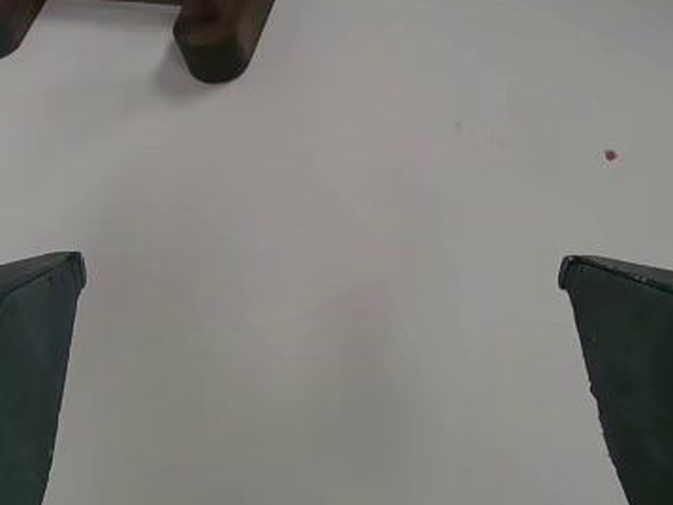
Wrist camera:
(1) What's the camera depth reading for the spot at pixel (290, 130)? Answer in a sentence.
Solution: From the viewpoint of this photo, the spot at pixel (290, 130) is 0.219 m away.
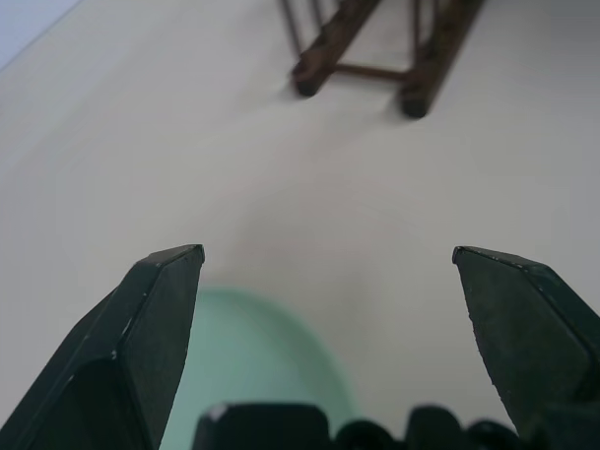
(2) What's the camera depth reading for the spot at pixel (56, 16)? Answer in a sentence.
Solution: From the viewpoint of this photo, the spot at pixel (56, 16) is 0.543 m away.
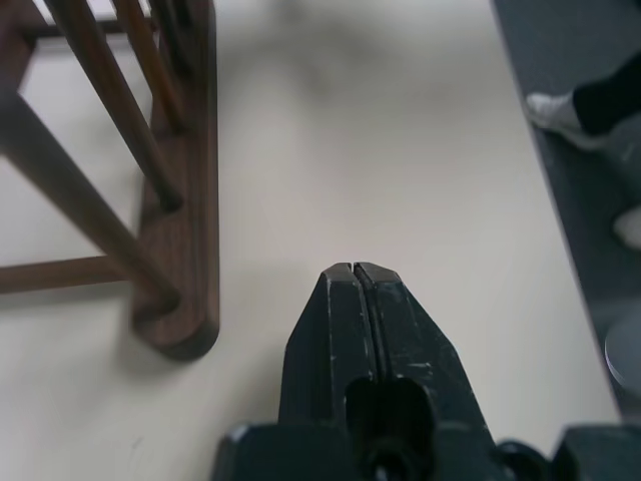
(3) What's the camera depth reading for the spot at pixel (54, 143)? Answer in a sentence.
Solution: From the viewpoint of this photo, the spot at pixel (54, 143) is 0.085 m away.
